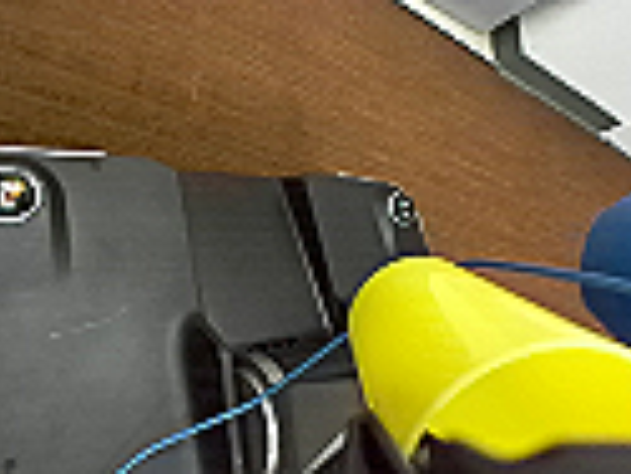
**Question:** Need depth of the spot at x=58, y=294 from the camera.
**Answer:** About 41.9 cm

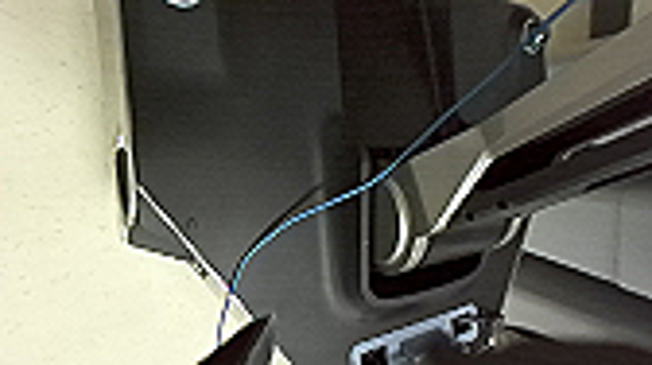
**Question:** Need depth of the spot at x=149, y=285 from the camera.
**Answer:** About 62.0 cm

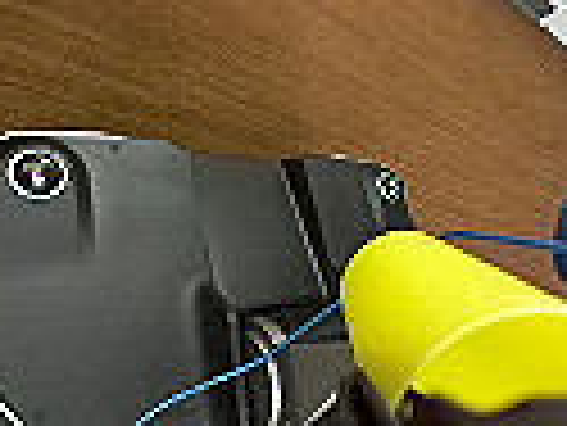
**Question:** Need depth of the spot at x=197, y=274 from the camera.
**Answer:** About 48.1 cm

